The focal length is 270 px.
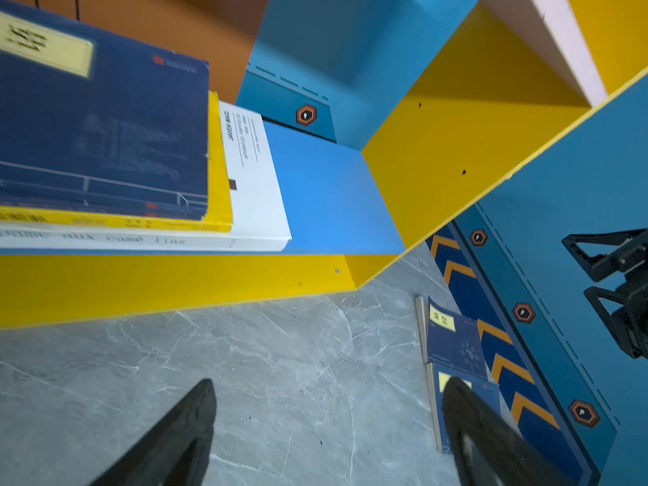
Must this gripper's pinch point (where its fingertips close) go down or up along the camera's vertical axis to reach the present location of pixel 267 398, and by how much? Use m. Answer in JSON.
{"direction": "down", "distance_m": 0.133}

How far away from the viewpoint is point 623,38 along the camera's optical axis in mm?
234

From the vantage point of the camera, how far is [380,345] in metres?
0.486

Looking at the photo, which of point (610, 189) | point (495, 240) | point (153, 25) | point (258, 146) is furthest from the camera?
point (495, 240)

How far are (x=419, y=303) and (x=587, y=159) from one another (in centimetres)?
44.7

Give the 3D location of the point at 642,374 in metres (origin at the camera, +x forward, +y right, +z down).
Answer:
(0.478, 0.572, 0.220)

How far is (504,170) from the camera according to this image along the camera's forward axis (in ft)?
1.021

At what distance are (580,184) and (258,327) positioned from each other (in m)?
0.691

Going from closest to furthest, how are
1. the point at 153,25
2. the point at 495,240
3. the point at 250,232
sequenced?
the point at 250,232, the point at 153,25, the point at 495,240

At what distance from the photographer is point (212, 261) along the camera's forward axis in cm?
38.7

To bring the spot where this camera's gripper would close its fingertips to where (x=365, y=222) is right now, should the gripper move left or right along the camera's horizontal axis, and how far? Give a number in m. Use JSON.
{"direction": "right", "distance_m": 0.059}

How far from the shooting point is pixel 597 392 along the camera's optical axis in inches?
20.56

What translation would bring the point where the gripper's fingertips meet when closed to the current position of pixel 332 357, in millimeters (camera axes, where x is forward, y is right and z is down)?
(330, 11, 116)

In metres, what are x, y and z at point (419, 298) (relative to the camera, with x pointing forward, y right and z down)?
(0.593, 0.209, 0.114)

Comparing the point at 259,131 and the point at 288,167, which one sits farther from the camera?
the point at 288,167

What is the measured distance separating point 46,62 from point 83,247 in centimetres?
11.5

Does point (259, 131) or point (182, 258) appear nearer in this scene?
point (259, 131)

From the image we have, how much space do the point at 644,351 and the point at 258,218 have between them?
42.6 cm

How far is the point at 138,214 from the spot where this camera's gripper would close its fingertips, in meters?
0.171

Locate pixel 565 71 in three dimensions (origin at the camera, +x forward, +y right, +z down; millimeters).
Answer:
(227, 208, -138)

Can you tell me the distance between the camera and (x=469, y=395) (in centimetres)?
8.3

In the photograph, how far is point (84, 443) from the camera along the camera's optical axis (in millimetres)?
251

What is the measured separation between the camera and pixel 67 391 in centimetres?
26.1

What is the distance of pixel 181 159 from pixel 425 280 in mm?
601

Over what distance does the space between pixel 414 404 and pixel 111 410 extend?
0.418 meters

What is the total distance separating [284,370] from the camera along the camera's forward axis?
37.6 cm
